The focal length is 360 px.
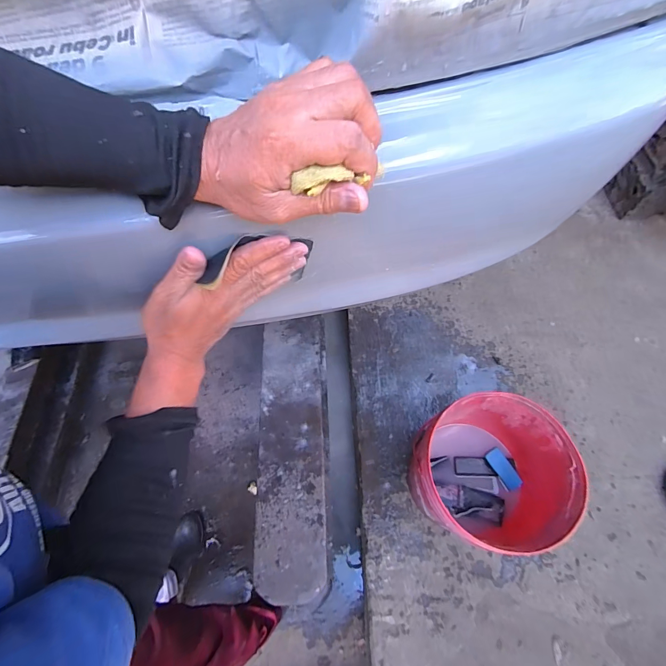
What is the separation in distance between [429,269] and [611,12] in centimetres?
24.1

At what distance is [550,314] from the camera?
1.275 meters

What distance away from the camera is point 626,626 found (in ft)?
2.959

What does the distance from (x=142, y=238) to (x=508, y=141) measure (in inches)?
12.15

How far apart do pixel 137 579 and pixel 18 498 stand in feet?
0.441

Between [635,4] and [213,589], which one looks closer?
[635,4]

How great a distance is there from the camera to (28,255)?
0.311 metres

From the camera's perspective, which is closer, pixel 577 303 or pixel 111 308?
pixel 111 308

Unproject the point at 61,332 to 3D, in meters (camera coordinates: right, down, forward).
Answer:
(-0.330, 0.000, 0.441)

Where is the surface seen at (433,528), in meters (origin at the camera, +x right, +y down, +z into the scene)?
(0.278, 0.540, 1.006)

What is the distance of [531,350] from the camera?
1229mm

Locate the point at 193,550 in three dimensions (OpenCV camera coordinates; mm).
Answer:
(-406, 632, 1055)

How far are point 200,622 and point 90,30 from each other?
0.799 metres

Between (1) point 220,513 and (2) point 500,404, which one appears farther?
(1) point 220,513

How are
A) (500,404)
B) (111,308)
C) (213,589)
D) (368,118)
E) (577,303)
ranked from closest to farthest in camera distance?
(368,118)
(111,308)
(500,404)
(213,589)
(577,303)

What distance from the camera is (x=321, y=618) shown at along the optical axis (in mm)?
987

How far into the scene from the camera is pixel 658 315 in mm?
1279

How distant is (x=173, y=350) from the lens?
0.340 meters

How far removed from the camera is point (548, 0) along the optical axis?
23.7 cm

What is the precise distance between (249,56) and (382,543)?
1.090 meters

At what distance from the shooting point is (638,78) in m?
0.288

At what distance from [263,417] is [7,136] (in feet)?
1.997

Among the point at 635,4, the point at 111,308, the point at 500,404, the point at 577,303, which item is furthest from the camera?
the point at 577,303
